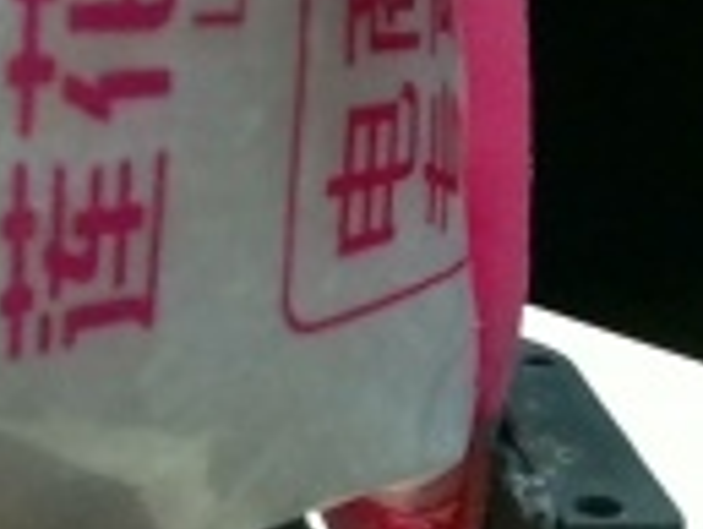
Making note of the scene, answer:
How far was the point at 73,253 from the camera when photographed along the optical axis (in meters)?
0.06

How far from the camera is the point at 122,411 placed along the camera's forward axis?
67 mm

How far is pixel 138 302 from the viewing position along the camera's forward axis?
64mm

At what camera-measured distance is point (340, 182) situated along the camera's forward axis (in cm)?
7.1

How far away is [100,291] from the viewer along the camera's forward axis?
0.205ft

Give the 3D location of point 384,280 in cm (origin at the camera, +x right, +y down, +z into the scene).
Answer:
(0.2, 0.1, 7.6)

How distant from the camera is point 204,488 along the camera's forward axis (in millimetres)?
73

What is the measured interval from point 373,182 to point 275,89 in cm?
1.0

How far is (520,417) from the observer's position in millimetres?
90

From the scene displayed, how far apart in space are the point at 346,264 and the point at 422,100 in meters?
0.01

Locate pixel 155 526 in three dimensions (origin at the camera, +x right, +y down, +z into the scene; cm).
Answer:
(-1.2, 1.6, 7.3)

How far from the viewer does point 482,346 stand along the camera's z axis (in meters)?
0.09

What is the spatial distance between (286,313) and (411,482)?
0.02 metres

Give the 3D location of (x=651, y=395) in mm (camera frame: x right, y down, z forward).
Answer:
(75, 33, 303)

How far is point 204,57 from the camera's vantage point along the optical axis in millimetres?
61
